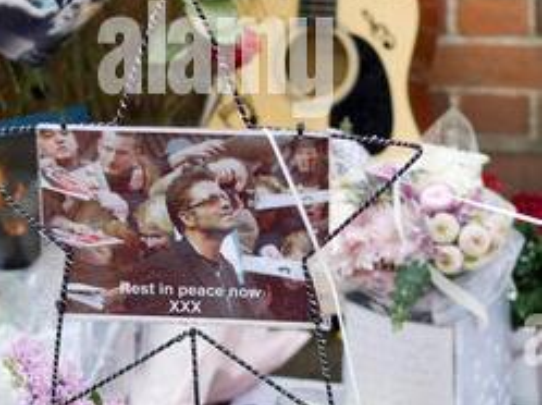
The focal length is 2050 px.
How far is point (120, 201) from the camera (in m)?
1.98
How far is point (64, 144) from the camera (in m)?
1.98
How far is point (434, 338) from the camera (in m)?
2.38
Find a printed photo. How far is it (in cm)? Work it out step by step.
Position in the image: (186, 221)
Opposite edges: (42, 203), (327, 234)
Apparent size = sqrt((327 - 42)**2 + (234 - 203)**2) = 287 px
True size ~ 27.6 cm
Depth = focal length * true size / apparent size = 2050 * 27.6 / 287 = 197.1 cm
